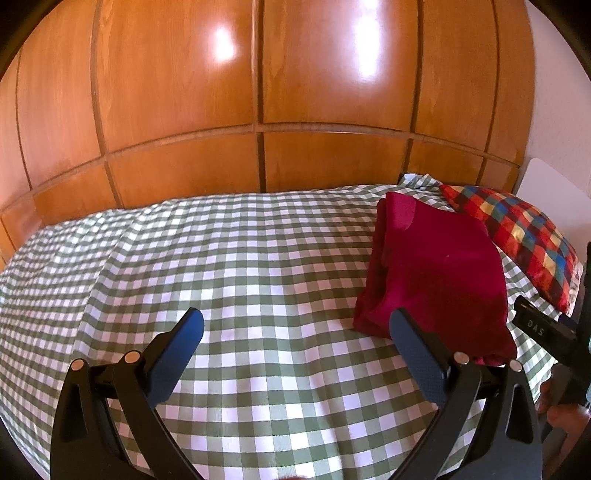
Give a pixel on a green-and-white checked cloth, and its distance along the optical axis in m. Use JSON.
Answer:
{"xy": [240, 266], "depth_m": 0.294}

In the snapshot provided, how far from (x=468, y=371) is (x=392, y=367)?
0.161m

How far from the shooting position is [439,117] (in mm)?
466

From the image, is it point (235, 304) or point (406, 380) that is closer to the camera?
point (406, 380)

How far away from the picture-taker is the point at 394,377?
0.177 meters

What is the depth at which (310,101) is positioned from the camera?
0.418 metres

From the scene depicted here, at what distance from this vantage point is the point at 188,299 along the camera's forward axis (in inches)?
9.81

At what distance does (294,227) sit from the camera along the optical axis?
0.371m

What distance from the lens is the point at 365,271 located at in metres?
0.293

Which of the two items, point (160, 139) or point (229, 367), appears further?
point (160, 139)

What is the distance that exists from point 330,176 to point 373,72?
28.7cm

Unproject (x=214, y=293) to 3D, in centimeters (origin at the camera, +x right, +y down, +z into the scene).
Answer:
(-9.6, 5.5, 25.8)

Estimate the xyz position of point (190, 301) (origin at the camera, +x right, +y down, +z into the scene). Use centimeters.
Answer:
(-12.4, 6.5, 24.6)

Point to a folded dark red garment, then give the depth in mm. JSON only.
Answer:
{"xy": [439, 266], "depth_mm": 211}

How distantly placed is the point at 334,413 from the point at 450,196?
0.526 meters

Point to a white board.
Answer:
[554,181]

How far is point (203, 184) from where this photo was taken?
494 mm

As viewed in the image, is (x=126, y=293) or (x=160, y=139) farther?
(x=160, y=139)

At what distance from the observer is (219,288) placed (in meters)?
0.263

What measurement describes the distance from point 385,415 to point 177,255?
1.084ft

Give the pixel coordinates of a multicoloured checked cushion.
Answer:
(517,236)
